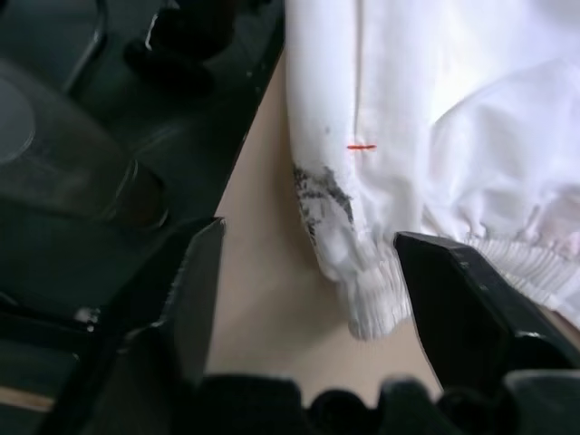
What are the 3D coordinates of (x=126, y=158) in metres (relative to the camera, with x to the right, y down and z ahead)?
(-0.141, -0.051, 0.311)

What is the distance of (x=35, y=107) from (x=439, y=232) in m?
0.232

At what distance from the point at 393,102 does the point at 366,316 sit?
79mm

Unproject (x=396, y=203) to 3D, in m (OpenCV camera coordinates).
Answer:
(0.040, -0.005, 0.131)

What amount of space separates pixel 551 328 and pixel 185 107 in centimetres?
87.5

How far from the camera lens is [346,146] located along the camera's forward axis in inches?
4.81

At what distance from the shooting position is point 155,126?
0.825 m

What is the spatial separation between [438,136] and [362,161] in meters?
0.033

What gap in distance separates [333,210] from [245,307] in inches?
1.91

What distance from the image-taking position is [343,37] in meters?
0.120

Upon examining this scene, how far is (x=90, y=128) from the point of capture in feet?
0.855

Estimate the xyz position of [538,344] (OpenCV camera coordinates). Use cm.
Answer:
(4.2, 2.1, 5.9)

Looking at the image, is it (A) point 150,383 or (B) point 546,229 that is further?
(B) point 546,229

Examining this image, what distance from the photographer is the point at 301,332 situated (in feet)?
0.458

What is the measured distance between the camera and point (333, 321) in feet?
0.468

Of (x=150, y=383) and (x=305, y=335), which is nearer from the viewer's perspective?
(x=150, y=383)

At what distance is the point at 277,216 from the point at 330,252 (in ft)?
0.077

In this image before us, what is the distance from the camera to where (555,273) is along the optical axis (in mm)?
147

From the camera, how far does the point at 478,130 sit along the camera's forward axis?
14.0cm

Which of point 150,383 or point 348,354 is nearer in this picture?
point 150,383

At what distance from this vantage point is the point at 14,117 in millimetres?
201
